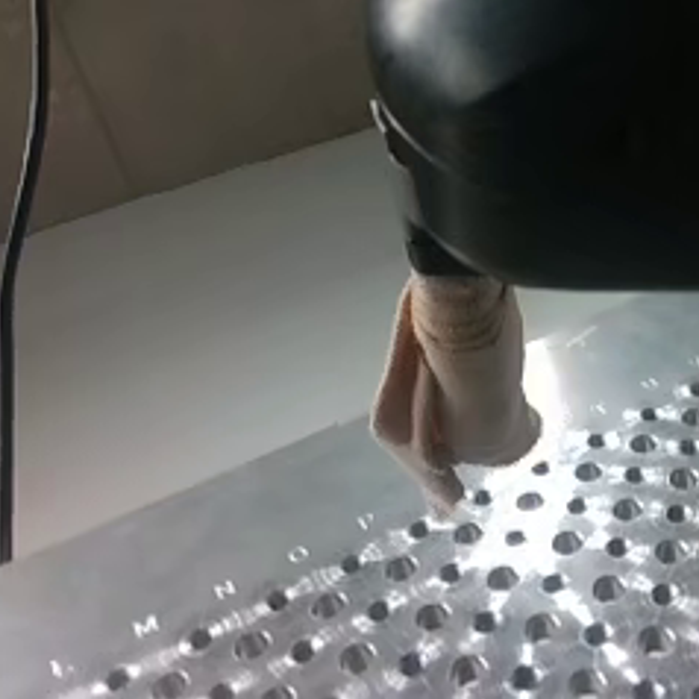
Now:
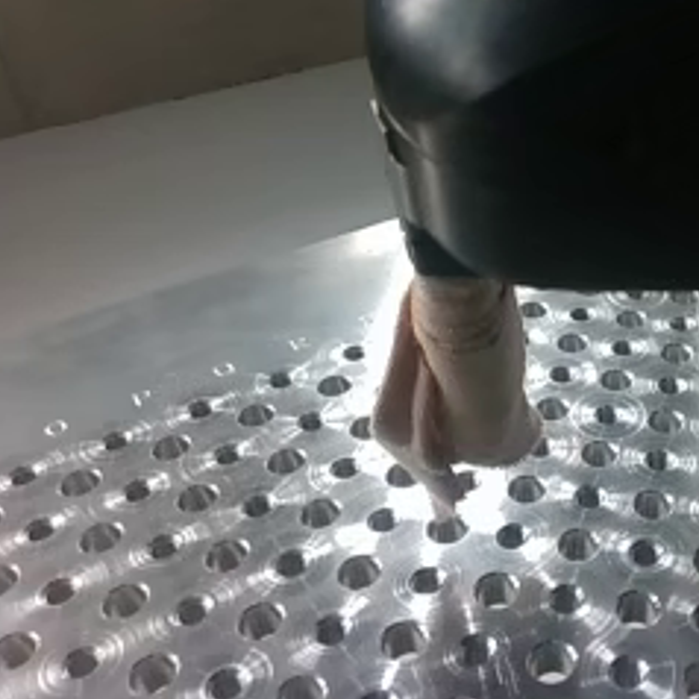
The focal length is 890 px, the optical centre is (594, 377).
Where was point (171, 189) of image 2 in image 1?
[268, 245]
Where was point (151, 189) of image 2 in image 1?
[249, 246]
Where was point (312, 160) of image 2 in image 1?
[397, 208]
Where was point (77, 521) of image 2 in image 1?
[337, 641]
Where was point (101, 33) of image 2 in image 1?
[195, 100]
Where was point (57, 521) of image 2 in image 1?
[320, 642]
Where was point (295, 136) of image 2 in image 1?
[379, 186]
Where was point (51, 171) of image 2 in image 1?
[156, 234]
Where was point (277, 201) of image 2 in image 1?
[367, 251]
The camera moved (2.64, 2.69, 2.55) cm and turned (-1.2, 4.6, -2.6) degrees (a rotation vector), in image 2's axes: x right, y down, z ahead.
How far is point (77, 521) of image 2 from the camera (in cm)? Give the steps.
In image 1: (337, 641)
Lens distortion: small
With the camera's turn undone = (337, 641) rotated by (1.2, -4.6, 2.6) degrees = (248, 614)
Shift in x = 248 - 77 = 171 px
Pixels from centre = 248 - 594 = -346 px
Depth = (focal length · move right - pixels from centre · move ahead) / shift = (890 · 2.64 - (-346) · 2.55) / 171 = (2349.6 - (-882.3)) / 171 = 3231.9 / 171 = 18.9 cm
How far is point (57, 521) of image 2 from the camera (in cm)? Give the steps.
In image 1: (320, 642)
Lens distortion: small
With the camera's turn undone = (320, 642) rotated by (1.2, -4.6, 2.6) degrees = (230, 615)
Shift in x = 230 - 57 = 173 px
Pixels from centre = 230 - 594 = -364 px
Depth = (focal length · move right - pixels from centre · move ahead) / shift = (890 · 2.64 - (-364) · 2.55) / 173 = (2349.6 - (-928.2)) / 173 = 3277.8 / 173 = 18.9 cm
